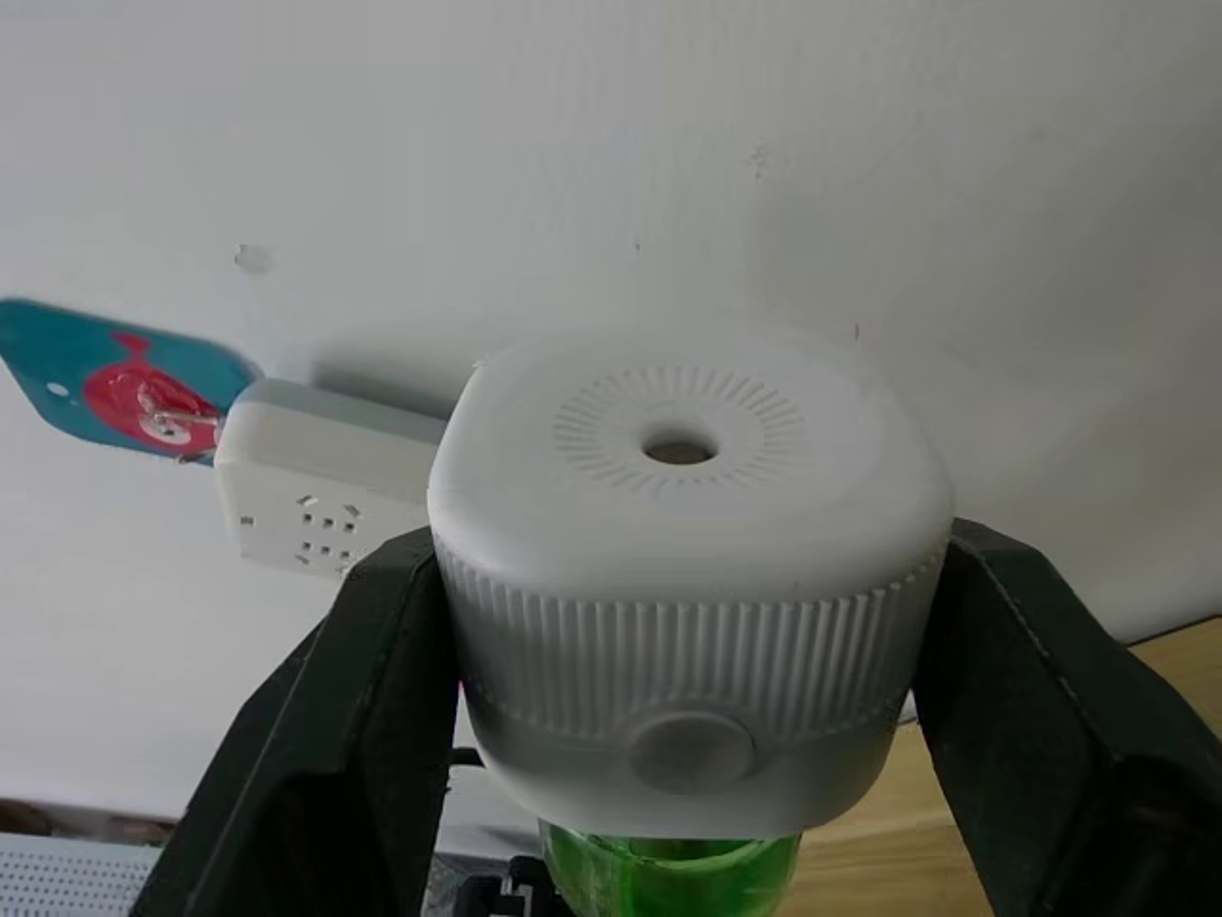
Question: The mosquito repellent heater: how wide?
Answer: approximately 0.05 m

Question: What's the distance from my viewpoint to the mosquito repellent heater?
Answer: approximately 0.07 m

